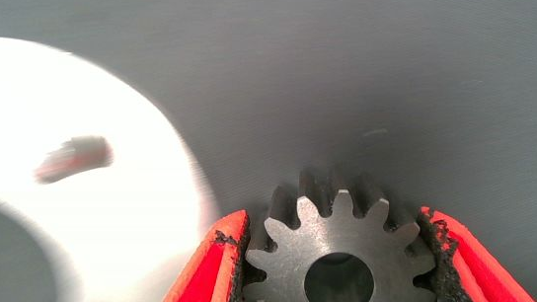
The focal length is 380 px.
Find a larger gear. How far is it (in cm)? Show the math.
Position in the image: (361, 280)
Edges: (254, 267), (424, 272)
Size in pixels = sqrt((424 - 254)^2 + (272 - 267)^2) = 170 px
True size: about 3.6 cm
Distance = focal length * true size / size in pixels = 380 * 3.6 / 170 = 8.0 cm
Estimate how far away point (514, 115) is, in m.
0.113
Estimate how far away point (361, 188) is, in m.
0.092
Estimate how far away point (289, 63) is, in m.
0.112
